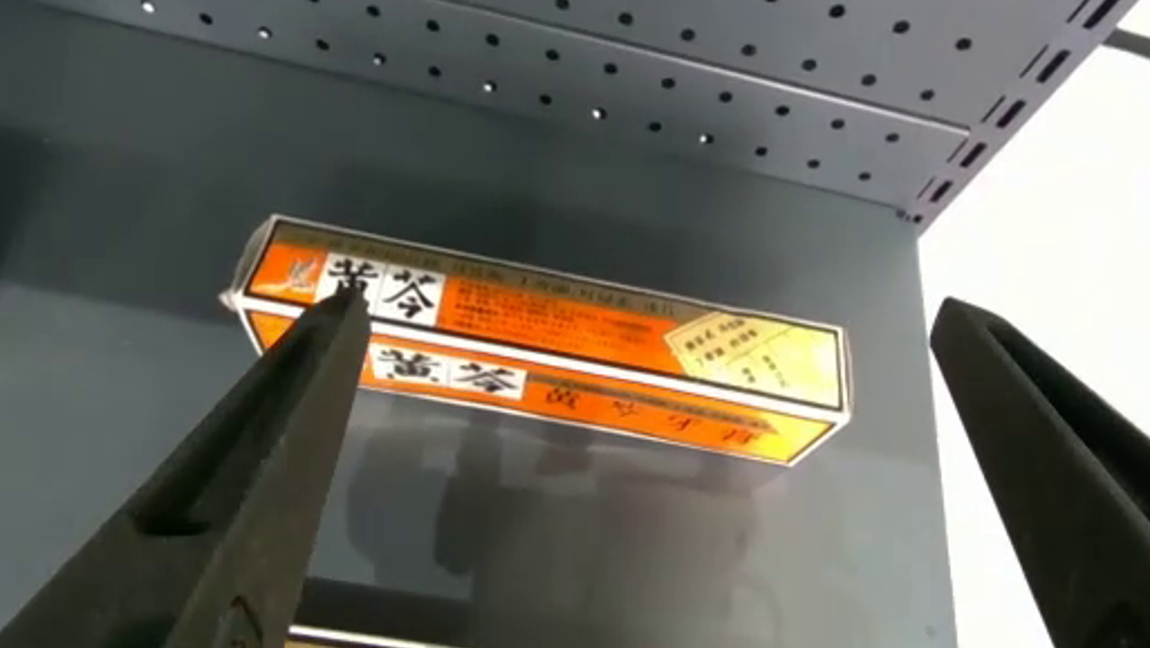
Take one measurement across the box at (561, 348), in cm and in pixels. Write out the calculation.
Actual size ~ 19.4 cm
Edge pixels: (233, 283), (851, 406)
Apparent size = sqrt((851 - 233)**2 + (406 - 283)**2) = 630 px
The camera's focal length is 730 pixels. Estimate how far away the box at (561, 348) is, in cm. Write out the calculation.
Distance from the camera = focal length * actual size / apparent size = 730 * 19.4 / 630 = 22.5 cm
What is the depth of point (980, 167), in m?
0.326
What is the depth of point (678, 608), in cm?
24.6
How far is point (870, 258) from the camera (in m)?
0.331
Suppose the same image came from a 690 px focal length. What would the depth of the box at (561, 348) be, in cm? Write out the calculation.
Distance from the camera = focal length * actual size / apparent size = 690 * 19.4 / 630 = 21.2 cm
